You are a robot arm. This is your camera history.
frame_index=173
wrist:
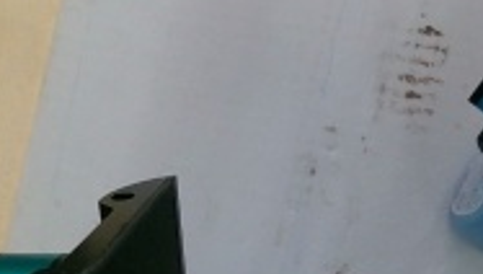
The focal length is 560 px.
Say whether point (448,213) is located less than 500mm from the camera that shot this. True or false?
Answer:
true
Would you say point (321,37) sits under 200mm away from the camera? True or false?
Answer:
false
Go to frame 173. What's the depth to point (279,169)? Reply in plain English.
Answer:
396mm, roughly.
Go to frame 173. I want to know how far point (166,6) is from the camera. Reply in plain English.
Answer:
Close to 428mm.
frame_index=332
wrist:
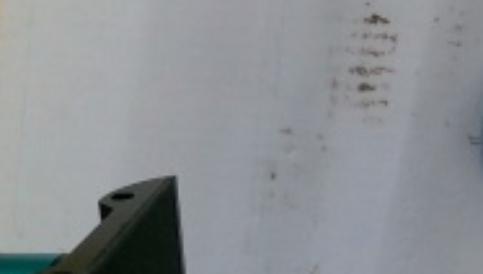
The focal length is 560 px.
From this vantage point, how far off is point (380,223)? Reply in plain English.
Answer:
Its depth is about 368mm.
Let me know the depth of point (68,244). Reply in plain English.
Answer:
Roughly 421mm.
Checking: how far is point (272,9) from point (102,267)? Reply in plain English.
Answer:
About 335mm apart.
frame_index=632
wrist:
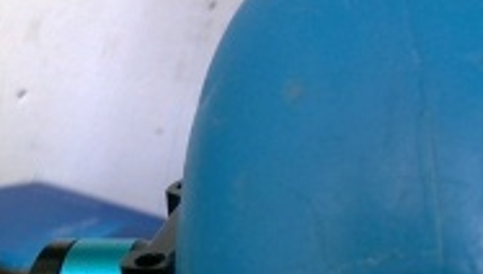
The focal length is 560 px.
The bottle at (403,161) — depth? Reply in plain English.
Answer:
Somewhere near 76mm.
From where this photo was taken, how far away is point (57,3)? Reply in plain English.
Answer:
Approximately 423mm.
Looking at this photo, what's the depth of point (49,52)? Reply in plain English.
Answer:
Its depth is about 425mm.
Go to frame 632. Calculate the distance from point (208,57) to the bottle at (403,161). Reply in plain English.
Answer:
They're about 336mm apart.
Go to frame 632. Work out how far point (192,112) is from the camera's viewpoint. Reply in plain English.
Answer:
I'd say 407mm.
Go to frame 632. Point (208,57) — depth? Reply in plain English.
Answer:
Roughly 404mm.
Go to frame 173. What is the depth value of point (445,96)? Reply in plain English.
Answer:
Looks like 373mm.
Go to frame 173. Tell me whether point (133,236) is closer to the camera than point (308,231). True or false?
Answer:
true
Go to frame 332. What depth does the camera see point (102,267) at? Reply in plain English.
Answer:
About 77mm.
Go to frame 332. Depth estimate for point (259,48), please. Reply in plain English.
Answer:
Roughly 394mm from the viewpoint.
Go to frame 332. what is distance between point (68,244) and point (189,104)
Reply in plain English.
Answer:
134mm or so.
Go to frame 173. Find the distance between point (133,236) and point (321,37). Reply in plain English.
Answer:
It's about 329mm.
